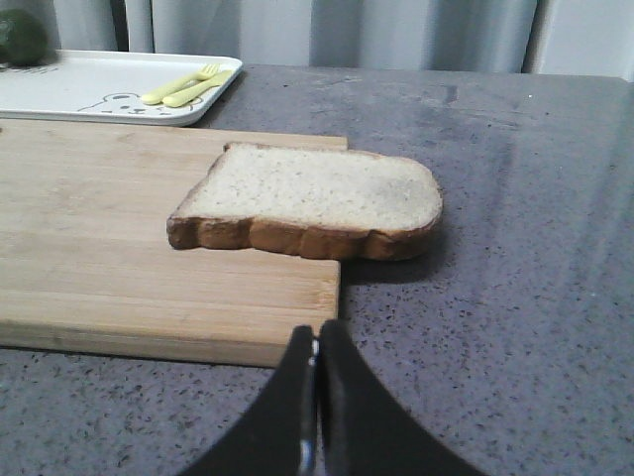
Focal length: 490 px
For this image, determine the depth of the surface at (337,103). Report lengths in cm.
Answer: 54.7cm
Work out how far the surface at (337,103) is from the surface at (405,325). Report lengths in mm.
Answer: 369mm
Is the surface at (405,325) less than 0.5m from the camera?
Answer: yes
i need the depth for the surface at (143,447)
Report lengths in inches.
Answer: 6.8in
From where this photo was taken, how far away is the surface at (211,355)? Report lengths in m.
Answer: 0.202m
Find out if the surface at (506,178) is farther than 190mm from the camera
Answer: yes
